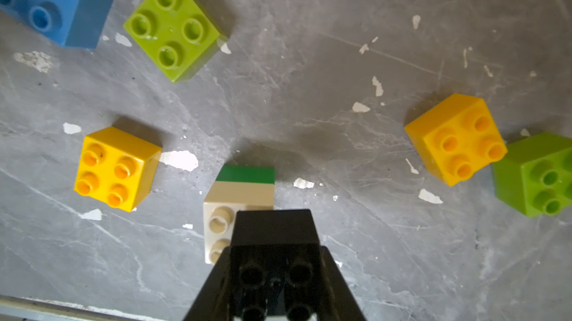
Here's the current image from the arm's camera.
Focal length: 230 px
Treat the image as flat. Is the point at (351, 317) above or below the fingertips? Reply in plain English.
In the image, the point at (351, 317) is below the fingertips.
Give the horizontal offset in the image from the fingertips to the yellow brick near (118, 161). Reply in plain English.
The arm's lateral step to align the jaws with the yellow brick near (118, 161) is 80 millimeters left.
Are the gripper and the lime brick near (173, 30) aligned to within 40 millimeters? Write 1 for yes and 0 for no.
0
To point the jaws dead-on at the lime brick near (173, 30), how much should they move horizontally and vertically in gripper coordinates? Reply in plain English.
To center the lime brick near (173, 30) on the tool axis, the gripper moves 45 millimeters left and 79 millimeters up.
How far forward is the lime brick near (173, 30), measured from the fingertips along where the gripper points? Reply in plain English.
Ignoring sideways offset, the lime brick near (173, 30) is ahead of the fingertips along the approach axis by 46 millimeters.
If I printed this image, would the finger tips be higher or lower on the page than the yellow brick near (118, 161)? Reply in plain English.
The finger tips are lower in the image.
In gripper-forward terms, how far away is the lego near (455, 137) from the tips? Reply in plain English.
Ignoring sideways offset, the lego near (455, 137) is ahead of the fingertips along the approach axis by 37 millimeters.
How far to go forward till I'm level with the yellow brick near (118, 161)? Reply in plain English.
Depth-wise, along the approach, the yellow brick near (118, 161) lies in front of the fingers by 34 millimeters.
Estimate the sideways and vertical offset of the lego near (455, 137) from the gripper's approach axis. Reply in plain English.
The sideways and vertical offset from the gripper's axis to the lego near (455, 137) is 89 millimeters right and 34 millimeters up.
